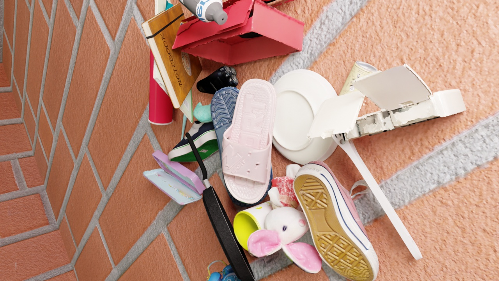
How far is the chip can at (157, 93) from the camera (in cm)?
97.5
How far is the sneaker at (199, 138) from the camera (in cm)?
89.7
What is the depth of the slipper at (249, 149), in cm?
66.8
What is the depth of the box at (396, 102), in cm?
45.6
